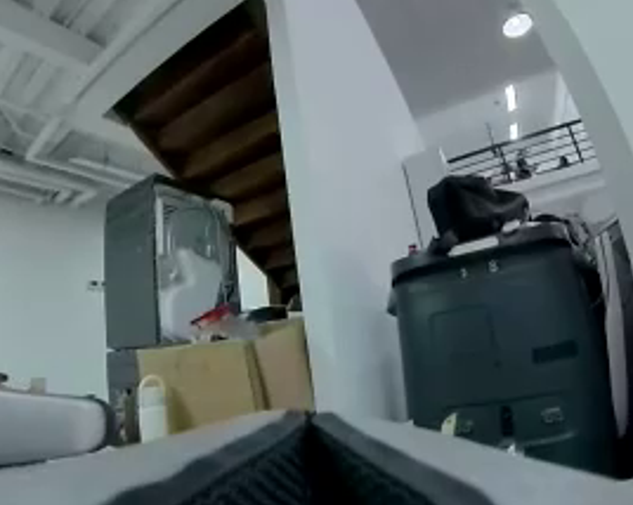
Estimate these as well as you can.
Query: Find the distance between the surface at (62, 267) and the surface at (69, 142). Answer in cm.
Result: 111.8 centimeters.
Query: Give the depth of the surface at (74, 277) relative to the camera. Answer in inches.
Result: 111.8 inches.
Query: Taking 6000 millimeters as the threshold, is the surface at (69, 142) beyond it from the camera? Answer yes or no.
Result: No.
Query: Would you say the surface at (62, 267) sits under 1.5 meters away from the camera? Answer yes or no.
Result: No.
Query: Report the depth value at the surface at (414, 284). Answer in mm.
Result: 1004 millimeters.
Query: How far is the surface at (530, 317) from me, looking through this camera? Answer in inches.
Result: 32.9 inches.
